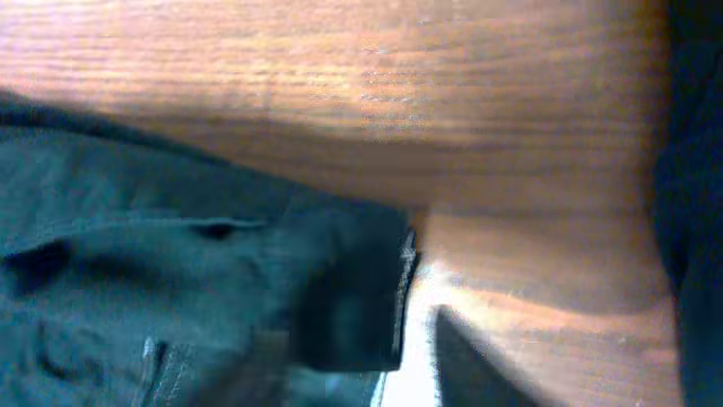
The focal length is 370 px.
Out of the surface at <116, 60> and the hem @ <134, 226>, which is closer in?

the hem @ <134, 226>

